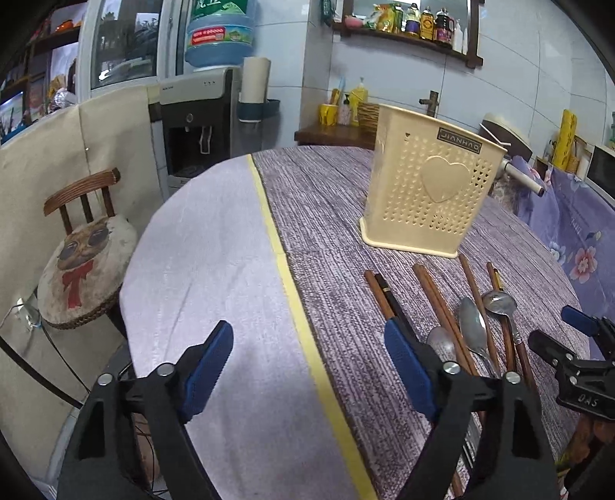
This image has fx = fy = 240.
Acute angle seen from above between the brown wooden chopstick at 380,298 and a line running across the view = 78 deg
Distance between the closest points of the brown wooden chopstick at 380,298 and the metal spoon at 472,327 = 0.065 metres
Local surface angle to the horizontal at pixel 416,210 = 86 deg
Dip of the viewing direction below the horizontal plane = 39 deg
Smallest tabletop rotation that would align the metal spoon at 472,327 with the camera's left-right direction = 76 deg
